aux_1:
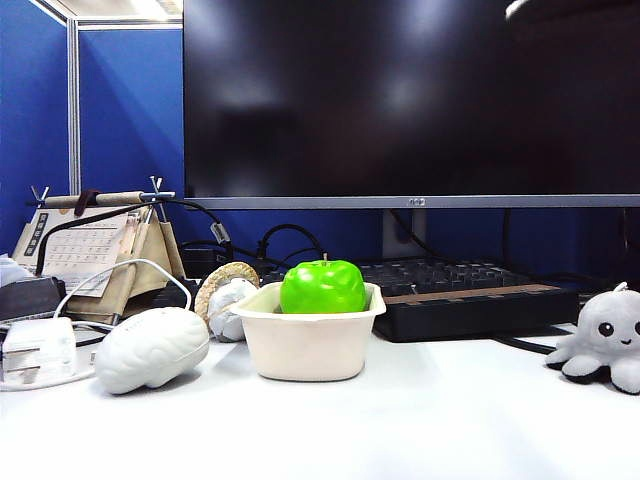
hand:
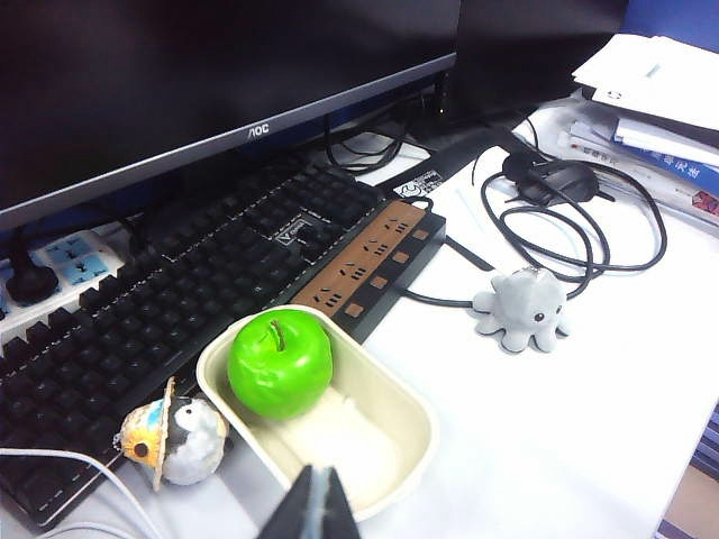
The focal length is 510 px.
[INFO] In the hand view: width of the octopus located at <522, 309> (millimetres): 84
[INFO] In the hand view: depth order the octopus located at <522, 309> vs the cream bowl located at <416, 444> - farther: octopus
